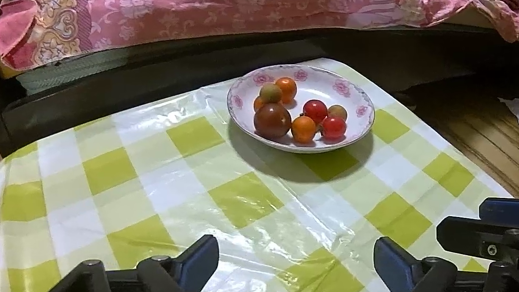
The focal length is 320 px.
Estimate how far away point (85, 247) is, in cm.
23.0
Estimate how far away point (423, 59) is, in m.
0.693
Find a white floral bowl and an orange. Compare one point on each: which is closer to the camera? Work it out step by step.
White floral bowl: pixel (316, 83), depth ~ 44.1 cm
Orange: pixel (304, 129), depth ~ 34.9 cm
Comparison: 34.9 < 44.1
Closer: orange
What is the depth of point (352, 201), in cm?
32.1
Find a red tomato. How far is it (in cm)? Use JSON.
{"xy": [316, 109], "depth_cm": 37.7}
